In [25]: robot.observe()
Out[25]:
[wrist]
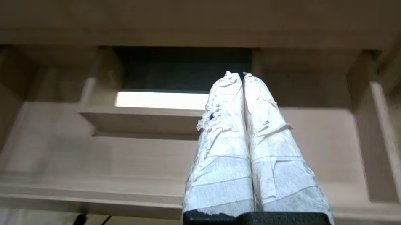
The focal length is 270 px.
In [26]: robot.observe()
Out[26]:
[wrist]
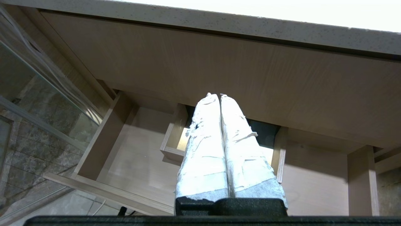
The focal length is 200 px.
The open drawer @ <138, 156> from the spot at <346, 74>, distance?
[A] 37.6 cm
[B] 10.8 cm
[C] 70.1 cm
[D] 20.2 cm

[C]

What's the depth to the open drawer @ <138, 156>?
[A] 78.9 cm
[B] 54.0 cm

[A]

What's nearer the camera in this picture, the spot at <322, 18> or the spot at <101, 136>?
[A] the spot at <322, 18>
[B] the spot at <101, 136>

[A]

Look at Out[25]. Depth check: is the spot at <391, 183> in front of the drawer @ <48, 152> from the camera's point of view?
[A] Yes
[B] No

[A]

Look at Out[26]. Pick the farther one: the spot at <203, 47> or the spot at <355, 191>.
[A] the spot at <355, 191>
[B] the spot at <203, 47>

[A]

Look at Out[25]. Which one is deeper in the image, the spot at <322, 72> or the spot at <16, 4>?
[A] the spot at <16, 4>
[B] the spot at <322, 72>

[B]

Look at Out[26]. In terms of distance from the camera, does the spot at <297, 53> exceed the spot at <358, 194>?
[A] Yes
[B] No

[B]

